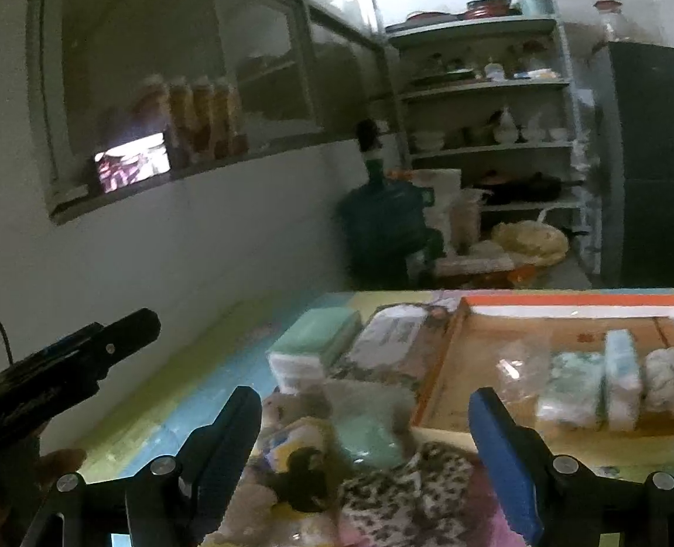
What's the distance to point (338, 323) from the camera position? In cm, please. A rough figure will do. Just the number.
Answer: 36
In this picture, how far from the camera is point (465, 53)? In cm, please. A rough figure will do. Just the number.
Answer: 186
What's the straight distance from point (491, 278) over to point (412, 236)? In cm, please. A rough figure will do. Just the number.
Answer: 28
Please determine how far apart point (536, 171) and point (465, 53) are. In cm, please. A rough figure will do. Just the number.
Answer: 87
